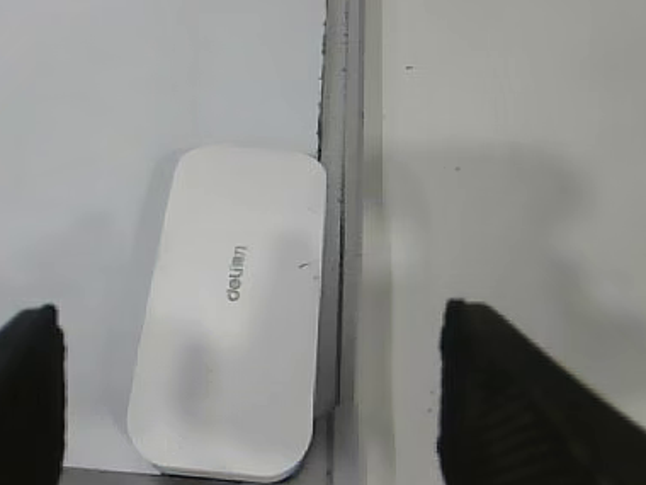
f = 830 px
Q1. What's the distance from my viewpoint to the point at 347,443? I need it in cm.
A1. 29.8 centimetres, roughly.

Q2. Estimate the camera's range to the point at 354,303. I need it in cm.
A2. 34.4 centimetres.

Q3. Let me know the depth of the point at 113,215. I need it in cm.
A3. 35.2 centimetres.

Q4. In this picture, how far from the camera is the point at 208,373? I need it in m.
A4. It's about 0.282 metres away.

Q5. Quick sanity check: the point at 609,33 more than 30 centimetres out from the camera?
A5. Yes

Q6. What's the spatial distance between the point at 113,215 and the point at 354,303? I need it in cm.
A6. Roughly 10.9 centimetres in a straight line.

